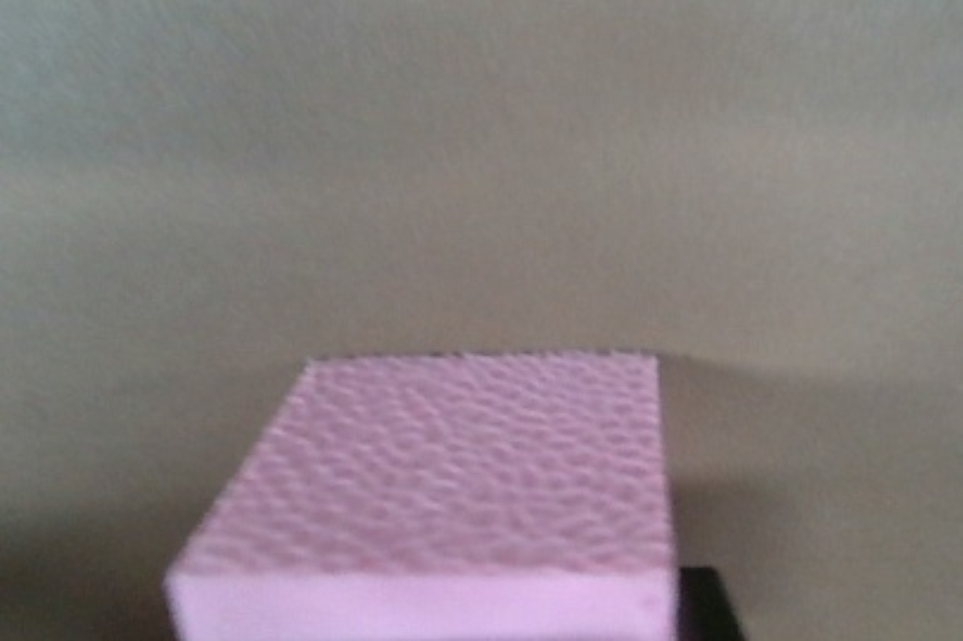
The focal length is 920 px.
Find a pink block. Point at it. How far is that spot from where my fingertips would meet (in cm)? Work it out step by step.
Where the fingertips would meet: pixel (483, 601), depth ≈ 16.4 cm
Pink block: pixel (425, 589), depth ≈ 10.9 cm
Forward = object depth - fingertip depth = 10.9 - 16.4 = -5.5 cm
Right of the fingertips ≈ -0.3 cm
Down from the fingertips ≈ -2.1 cm
Distance = sqrt(forward^2 + right^2 + down^2) = sqrt((-5.5)^2 + (-0.3)^2 + (-2.1)^2) = 5.9 cm
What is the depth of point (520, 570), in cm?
10.9
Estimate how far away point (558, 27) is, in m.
0.141
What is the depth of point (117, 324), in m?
0.165
